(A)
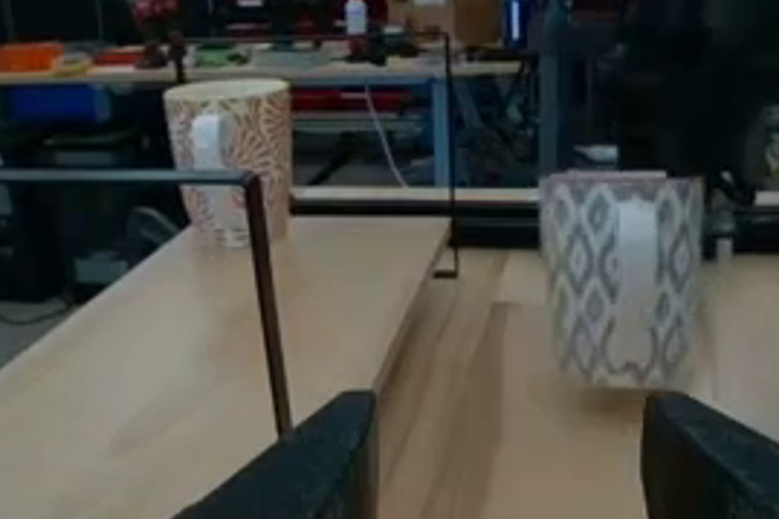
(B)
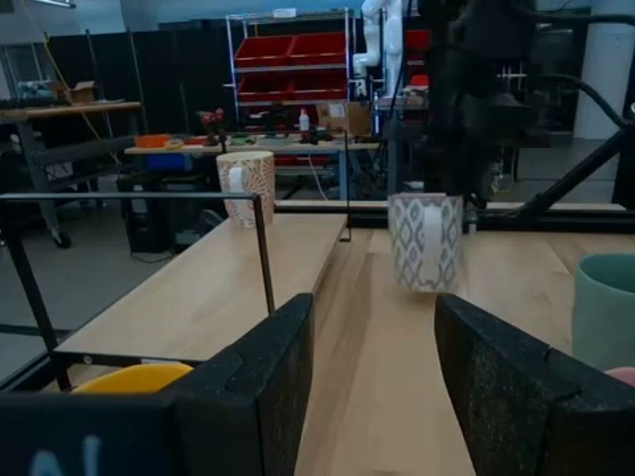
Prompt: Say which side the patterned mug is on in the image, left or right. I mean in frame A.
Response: right

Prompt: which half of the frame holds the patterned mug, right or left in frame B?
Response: right

